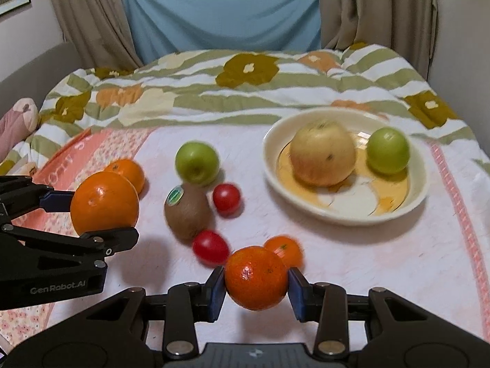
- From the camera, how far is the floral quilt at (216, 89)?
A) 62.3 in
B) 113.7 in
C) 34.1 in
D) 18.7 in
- C)
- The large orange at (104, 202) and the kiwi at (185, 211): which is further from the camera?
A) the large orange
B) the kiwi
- B)
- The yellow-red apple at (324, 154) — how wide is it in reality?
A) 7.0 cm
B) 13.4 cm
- A)
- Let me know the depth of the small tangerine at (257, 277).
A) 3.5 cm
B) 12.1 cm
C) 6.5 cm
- B)
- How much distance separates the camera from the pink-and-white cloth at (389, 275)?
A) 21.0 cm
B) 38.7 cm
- A)
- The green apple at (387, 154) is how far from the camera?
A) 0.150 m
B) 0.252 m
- B)
